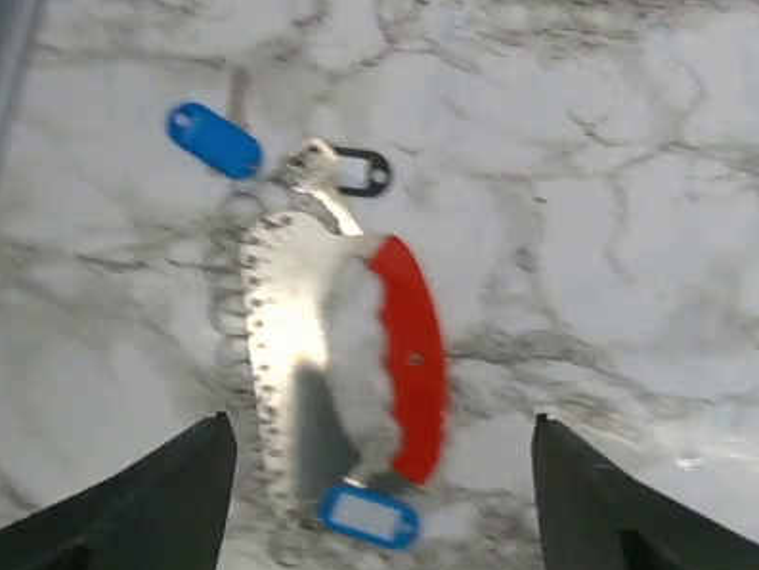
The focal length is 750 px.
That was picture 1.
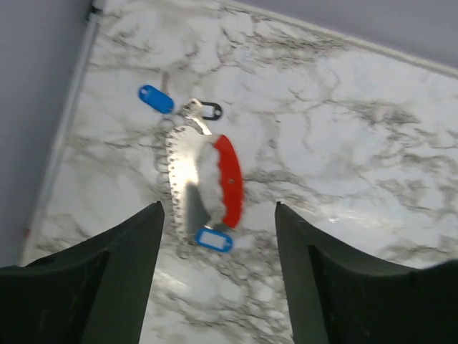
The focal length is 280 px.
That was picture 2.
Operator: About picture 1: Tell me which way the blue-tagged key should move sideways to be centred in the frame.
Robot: right
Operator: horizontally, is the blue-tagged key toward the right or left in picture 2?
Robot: left
